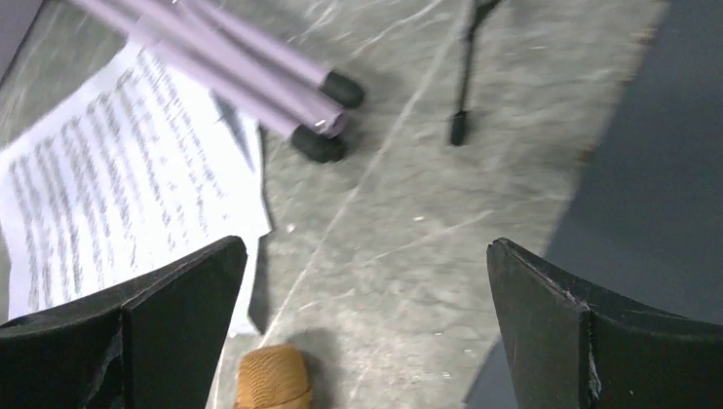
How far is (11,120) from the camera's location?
0.482 meters

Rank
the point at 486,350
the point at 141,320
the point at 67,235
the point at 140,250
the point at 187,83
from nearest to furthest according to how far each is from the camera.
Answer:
the point at 141,320 → the point at 486,350 → the point at 187,83 → the point at 140,250 → the point at 67,235

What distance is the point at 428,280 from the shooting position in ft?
0.883

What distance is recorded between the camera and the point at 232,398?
32.6cm

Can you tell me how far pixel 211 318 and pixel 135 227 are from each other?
298 mm

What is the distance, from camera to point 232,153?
33.5cm

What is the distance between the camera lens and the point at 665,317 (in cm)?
7.6

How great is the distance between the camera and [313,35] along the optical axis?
32.1cm

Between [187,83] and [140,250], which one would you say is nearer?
[187,83]

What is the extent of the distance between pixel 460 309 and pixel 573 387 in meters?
0.180

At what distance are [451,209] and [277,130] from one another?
0.125m

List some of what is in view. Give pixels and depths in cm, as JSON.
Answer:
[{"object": "gold handheld microphone", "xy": [271, 390], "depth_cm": 26.4}]

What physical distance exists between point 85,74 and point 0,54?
0.132 m

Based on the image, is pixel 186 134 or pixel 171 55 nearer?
pixel 171 55

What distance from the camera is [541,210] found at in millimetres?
244

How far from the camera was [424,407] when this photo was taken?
264 millimetres

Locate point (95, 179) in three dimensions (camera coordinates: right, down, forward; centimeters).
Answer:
(-24.9, -2.4, 40.7)

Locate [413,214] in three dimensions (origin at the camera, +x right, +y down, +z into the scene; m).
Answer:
(0.035, 0.007, 0.277)
